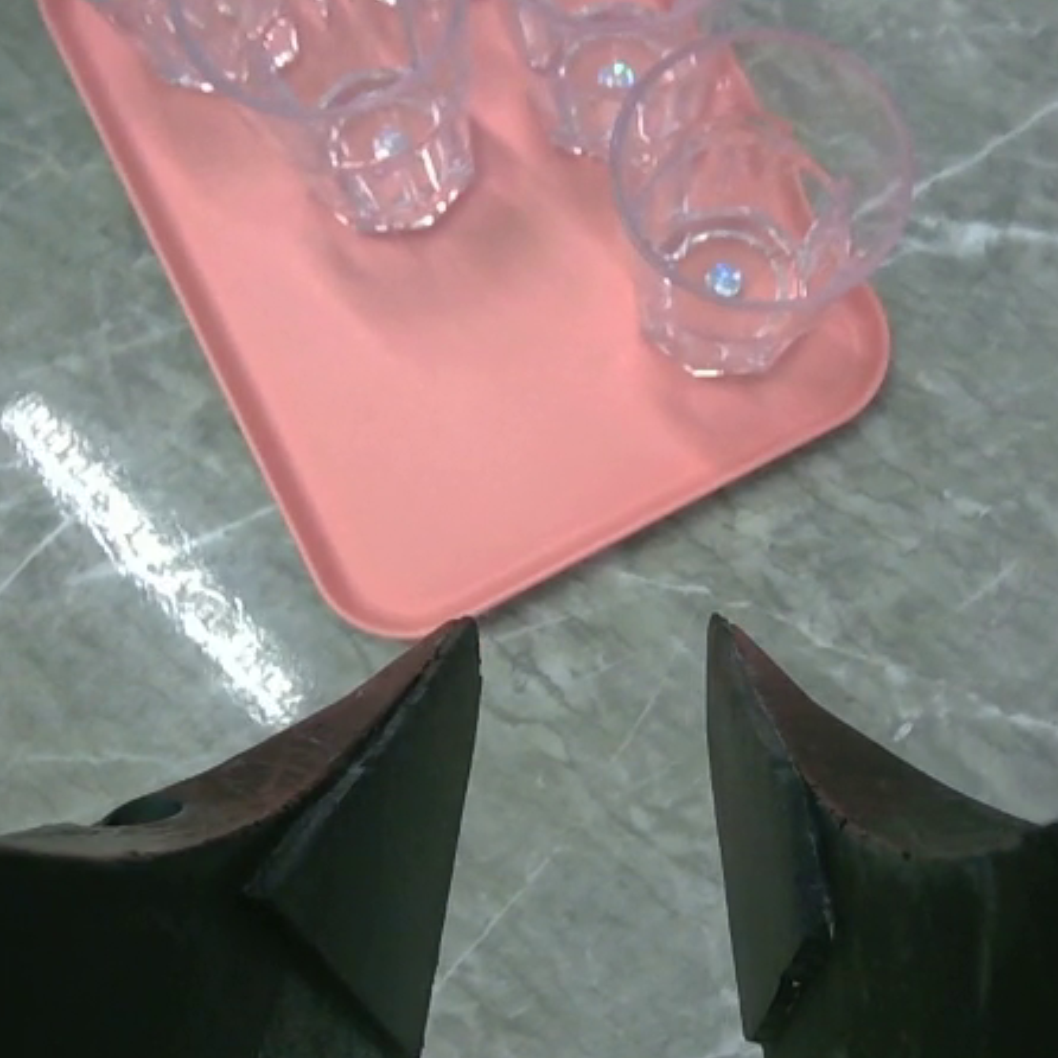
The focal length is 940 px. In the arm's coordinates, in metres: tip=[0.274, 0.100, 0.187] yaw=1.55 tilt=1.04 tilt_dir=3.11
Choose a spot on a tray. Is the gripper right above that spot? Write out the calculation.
Tray: pixel (487, 418)
Where the gripper would land: (602, 667)
Gap right in the image ≈ -0.042 m
Gap up in the image ≈ 0.088 m
Image right, in the arm's axes = (cos(yaw), sin(yaw)) = (cos(1.55), sin(1.55)) = (0.021, 1.000)
Image up, in the arm's axes = (-sin(yaw), cos(yaw)) = (-1.000, 0.021)
Move = gap right × image right + gap up × image up = -0.042 × (0.021, 1.000) + 0.088 × (-1.000, 0.021) = (-0.089, -0.040) m
Target = tip + move = (0.274, 0.100) + (-0.089, -0.040) = (0.185, 0.060) m
Length of the move = √((-0.089)² + (-0.040)²) = 0.098 m
Lined up (within 0.02 m)? 0.098 ≥ 0.02, so no
